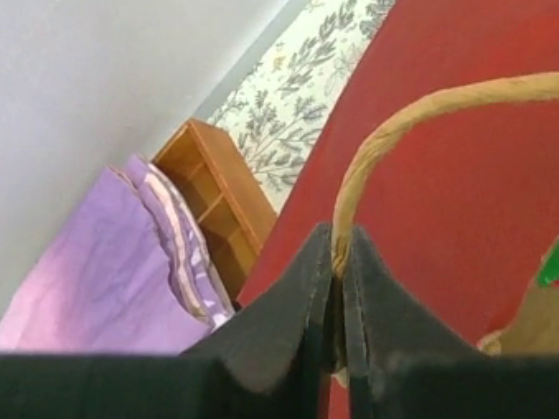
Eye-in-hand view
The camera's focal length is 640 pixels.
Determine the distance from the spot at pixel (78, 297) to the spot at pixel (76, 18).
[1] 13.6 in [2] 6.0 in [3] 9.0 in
3
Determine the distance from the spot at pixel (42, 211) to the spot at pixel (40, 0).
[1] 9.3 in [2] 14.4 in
1
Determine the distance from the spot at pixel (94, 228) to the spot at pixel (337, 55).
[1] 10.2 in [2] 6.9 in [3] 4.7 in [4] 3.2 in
1
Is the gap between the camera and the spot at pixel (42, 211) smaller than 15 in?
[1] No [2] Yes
1
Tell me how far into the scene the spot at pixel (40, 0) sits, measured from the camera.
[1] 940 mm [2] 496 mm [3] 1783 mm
2
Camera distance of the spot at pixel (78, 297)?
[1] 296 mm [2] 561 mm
2
